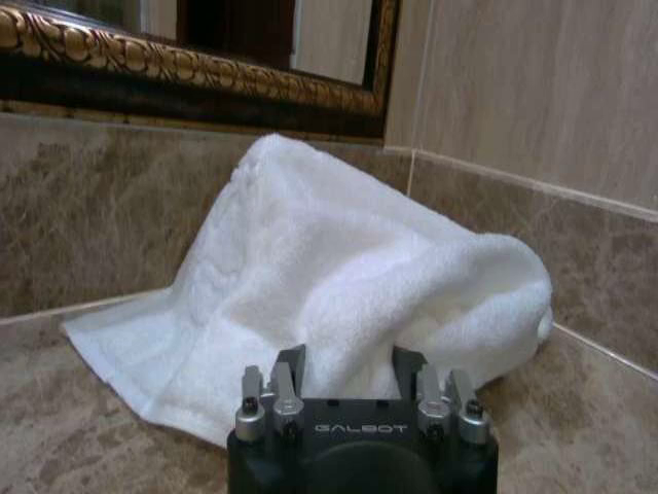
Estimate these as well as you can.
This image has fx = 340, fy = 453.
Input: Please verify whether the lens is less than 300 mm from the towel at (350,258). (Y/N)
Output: Y
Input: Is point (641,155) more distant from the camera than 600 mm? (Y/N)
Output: N
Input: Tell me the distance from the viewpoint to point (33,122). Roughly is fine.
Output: about 246 mm
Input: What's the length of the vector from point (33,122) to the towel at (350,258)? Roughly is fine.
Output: about 244 mm
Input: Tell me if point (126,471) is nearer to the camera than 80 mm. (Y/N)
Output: N
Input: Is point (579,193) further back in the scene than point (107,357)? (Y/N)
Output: Y
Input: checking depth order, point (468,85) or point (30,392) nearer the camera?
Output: point (30,392)
